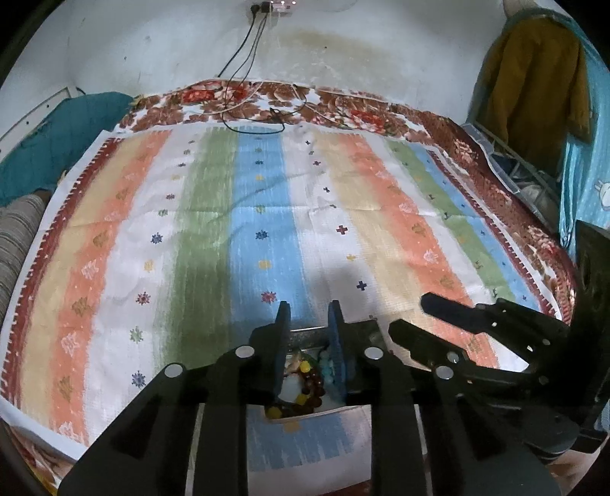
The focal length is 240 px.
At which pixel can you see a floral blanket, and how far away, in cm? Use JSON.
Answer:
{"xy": [343, 107], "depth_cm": 80.9}

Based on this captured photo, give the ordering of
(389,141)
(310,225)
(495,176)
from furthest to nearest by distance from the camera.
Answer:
(495,176) → (389,141) → (310,225)

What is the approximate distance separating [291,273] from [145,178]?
0.406 meters

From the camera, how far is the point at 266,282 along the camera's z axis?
33.3 centimetres

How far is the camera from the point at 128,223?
33.7 centimetres

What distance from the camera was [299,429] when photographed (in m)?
0.206

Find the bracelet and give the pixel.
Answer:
[301,393]

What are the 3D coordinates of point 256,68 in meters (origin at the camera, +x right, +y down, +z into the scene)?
(-0.216, -0.750, 0.729)

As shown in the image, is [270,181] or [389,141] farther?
[389,141]

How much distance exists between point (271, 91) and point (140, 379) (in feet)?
3.232

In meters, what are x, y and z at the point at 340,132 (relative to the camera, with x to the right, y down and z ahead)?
(0.106, -0.402, 0.720)

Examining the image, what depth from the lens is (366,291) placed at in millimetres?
351

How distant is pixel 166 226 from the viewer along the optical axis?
0.354 meters

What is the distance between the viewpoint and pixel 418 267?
40.7 centimetres

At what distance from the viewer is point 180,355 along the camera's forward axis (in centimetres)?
23.3

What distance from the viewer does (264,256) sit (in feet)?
1.183

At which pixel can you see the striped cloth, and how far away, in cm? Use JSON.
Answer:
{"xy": [267, 214], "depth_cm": 41.8}

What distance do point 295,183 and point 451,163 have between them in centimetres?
77.3

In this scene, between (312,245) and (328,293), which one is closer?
(328,293)

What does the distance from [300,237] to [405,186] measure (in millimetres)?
370
